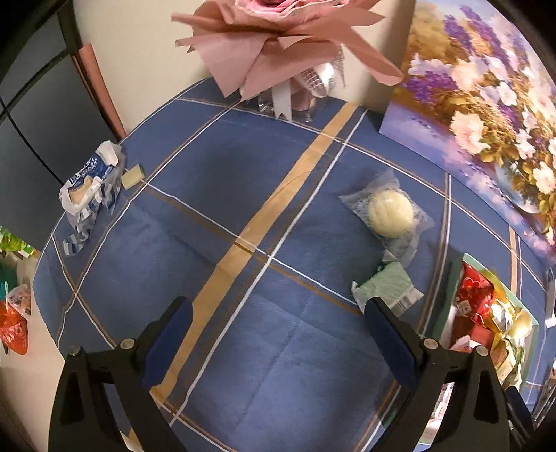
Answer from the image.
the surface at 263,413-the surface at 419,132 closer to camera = the surface at 263,413
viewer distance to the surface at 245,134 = 325 millimeters
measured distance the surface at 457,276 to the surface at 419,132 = 250 millimeters
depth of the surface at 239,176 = 284 millimeters
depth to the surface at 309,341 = 193 millimeters
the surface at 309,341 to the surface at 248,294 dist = 79 millimeters
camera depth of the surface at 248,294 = 215 millimeters
